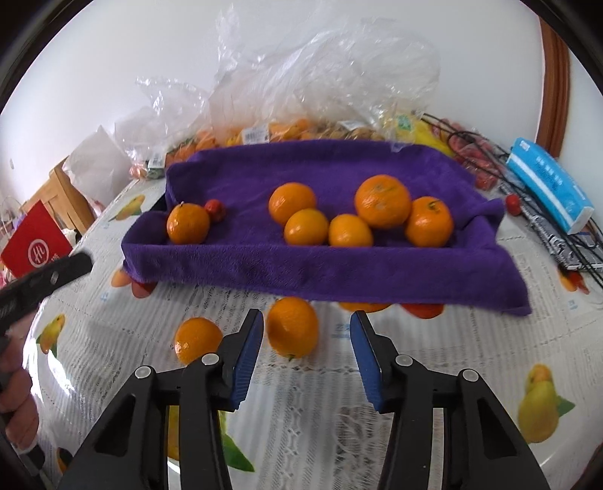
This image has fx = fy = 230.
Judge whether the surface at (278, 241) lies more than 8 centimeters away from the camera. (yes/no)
yes
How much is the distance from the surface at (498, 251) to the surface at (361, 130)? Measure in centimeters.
26.6 centimeters
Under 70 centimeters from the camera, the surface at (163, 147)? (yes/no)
yes
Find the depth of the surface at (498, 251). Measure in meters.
0.121 meters
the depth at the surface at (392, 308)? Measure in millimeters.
150 millimeters
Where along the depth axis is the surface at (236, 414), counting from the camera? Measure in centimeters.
10.9 centimeters
